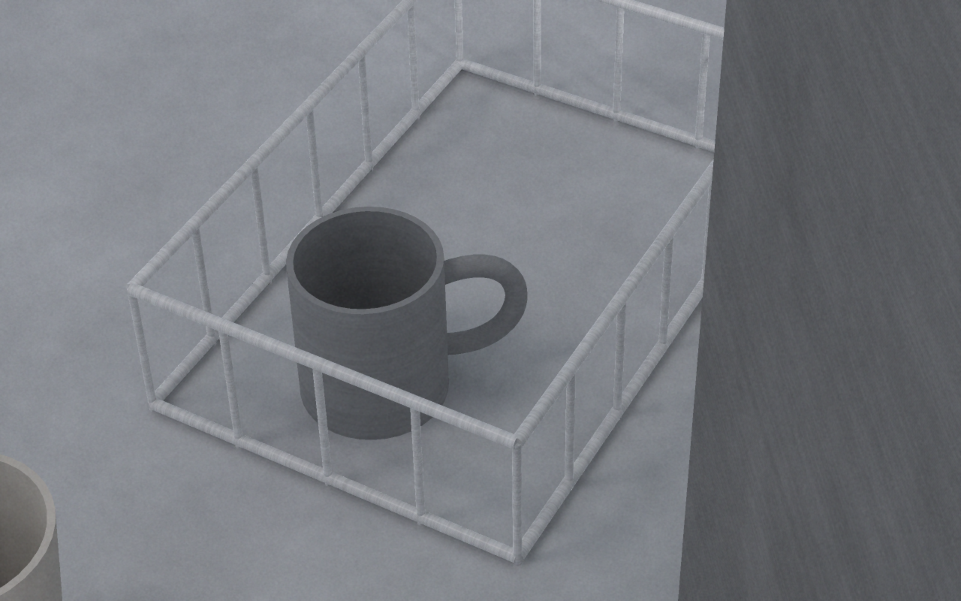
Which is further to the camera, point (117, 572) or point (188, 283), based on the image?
point (188, 283)

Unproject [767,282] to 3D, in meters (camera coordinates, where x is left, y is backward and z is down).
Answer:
(-0.082, -0.591, -0.005)

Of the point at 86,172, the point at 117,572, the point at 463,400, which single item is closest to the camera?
the point at 117,572

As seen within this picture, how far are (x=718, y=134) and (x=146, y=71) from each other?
1.716ft

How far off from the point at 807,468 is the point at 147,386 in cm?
41.3

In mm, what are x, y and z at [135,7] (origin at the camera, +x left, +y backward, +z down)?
(189, -1134, -161)

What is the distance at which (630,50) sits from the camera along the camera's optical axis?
1099 mm

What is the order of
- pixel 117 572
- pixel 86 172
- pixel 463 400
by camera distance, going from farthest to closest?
pixel 86 172 > pixel 463 400 > pixel 117 572

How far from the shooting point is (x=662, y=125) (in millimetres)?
1044

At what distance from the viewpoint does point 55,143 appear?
105.1cm

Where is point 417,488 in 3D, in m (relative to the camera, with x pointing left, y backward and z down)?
(0.026, -0.851, 0.077)

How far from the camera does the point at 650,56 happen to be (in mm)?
1095

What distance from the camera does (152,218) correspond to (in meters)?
1.01

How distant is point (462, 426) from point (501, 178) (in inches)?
9.69

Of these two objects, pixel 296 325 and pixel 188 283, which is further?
pixel 188 283

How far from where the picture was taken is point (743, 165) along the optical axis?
60.7 cm

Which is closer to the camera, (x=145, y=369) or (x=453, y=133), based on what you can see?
(x=145, y=369)

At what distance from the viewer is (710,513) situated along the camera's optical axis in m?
0.72

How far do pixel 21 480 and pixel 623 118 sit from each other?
0.41 m

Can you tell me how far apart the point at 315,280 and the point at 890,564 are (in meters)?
0.46

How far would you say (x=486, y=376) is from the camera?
0.93 meters

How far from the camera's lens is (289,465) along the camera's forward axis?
887mm

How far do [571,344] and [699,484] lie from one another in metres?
0.22
